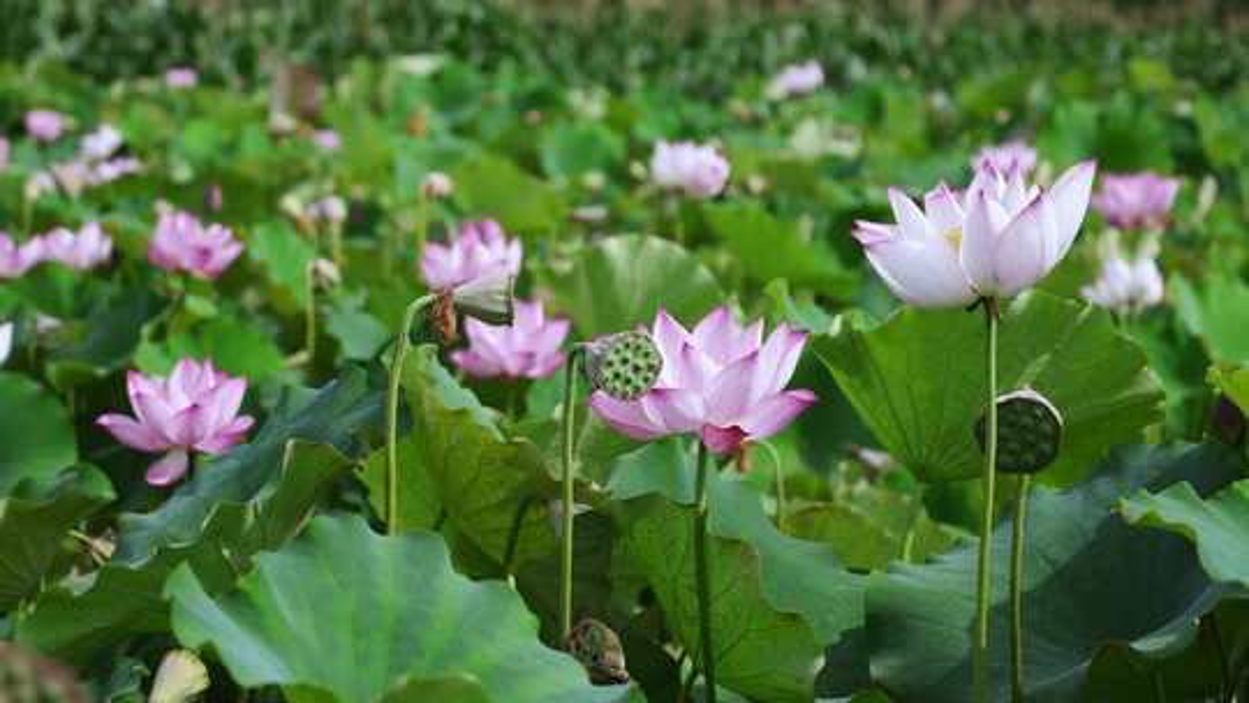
The pink lotus flower at (x=977, y=237) — real length?
a. 46 cm
b. 31 cm
c. 67 cm
d. 22 cm

d. 22 cm

How long is the small pink flower at (x=715, y=385)?
a. 31 cm
b. 47 cm
c. 21 cm
d. 14 cm

c. 21 cm

How wide does the lotus seed pod at (x=1023, y=433) measure?
a. 8 cm
b. 14 cm

a. 8 cm

Edge to edge, how wide is the flower stalk at (x=567, y=486)?

1 cm.

what is distance of the flower stalk at (x=567, y=486) to the camera
a. 316 cm
b. 177 cm

a. 316 cm

Please report the distance between the lens and the pink lotus flower at (x=977, y=237).
a. 580 cm
b. 307 cm
c. 1095 cm
d. 2069 cm

b. 307 cm

What distance separates the large green lotus leaf at (x=949, y=380) from the camera?
a. 356 cm
b. 233 cm

a. 356 cm

